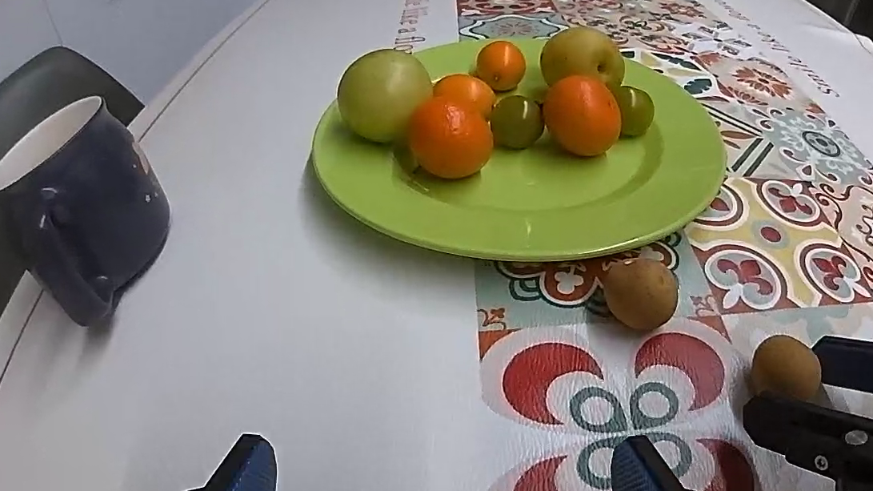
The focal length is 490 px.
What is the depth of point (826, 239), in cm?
19.7
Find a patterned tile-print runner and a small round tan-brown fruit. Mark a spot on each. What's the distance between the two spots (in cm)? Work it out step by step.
Patterned tile-print runner: at (806, 247), depth ≈ 19.5 cm
Small round tan-brown fruit: at (642, 291), depth ≈ 16.1 cm
Gap across the image ≈ 11.4 cm
Depth gap = 19.5 - 16.1 = 3.4 cm
Total distance = sqrt(gap across the image^2 + depth gap^2) = sqrt(11.4^2 + 3.4^2) = 11.9 cm
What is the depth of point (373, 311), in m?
0.194
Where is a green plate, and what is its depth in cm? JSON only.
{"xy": [535, 204], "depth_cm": 21.4}
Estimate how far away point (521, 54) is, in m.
0.275
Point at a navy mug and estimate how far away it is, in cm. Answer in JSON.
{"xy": [82, 200], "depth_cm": 17.5}
